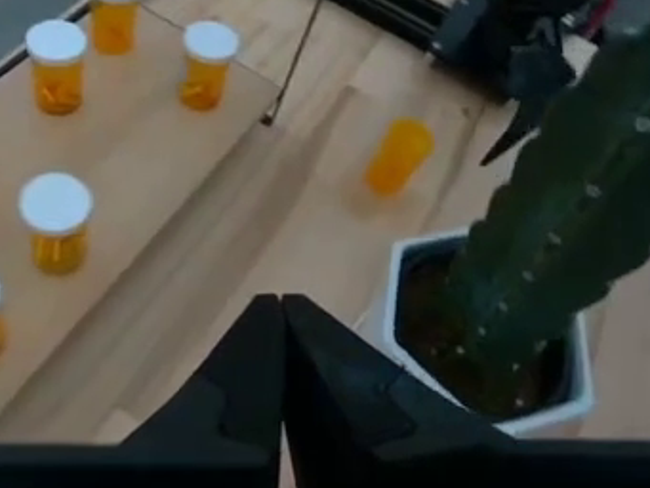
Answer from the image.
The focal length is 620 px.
Compare the point at (x=56, y=107) with the point at (x=599, y=81): which one is closer to the camera? point at (x=599, y=81)
Any idea how far the point at (x=2, y=248) is from the point at (x=56, y=107)? Answer in mm. Number only. 134
Find the distance between the point at (x=42, y=187) and the camera. Answer in mm. Number only. 374
Tell me if the point at (x=149, y=31) is beyond 800 millimetres from the camera. Write 1 for yes and 0 for no. 0
distance from the point at (x=599, y=81) to the point at (x=387, y=20)? Answer in mm. Number only. 524
Camera distance of the point at (x=387, y=20)? Answer in mm. Number only. 752
Tell me how far into the scene the point at (x=40, y=323) sits, measured from the camera. Answer in mm. Number only. 396
